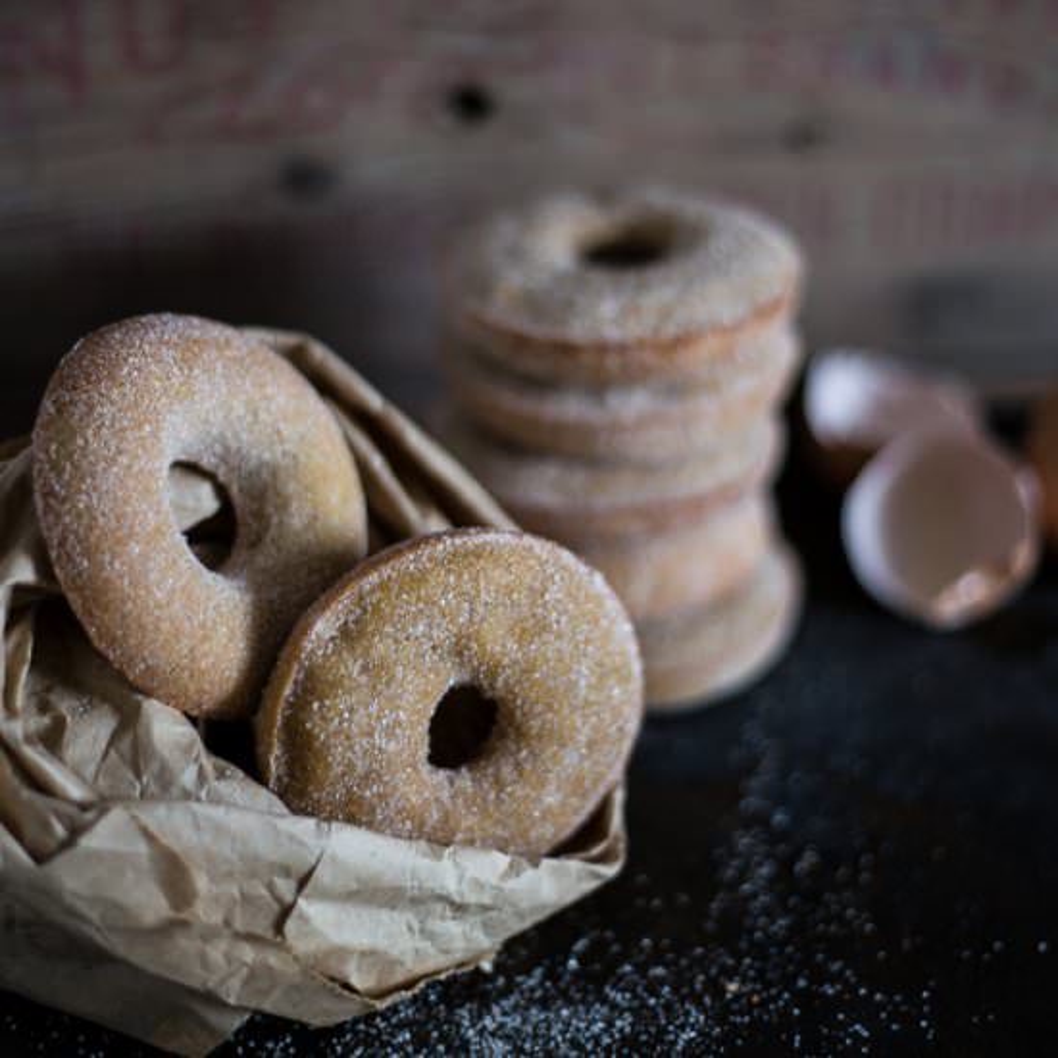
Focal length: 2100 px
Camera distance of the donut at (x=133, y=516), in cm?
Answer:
approx. 37.5 cm
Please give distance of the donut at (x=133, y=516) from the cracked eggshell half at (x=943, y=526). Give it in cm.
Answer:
approx. 23.6 cm
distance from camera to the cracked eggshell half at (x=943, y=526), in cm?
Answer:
approx. 53.3 cm
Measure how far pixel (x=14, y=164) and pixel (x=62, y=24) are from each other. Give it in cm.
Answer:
approx. 3.8 cm
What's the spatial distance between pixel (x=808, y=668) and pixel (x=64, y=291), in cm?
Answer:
approx. 21.4 cm
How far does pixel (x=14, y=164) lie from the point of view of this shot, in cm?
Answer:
approx. 52.4 cm
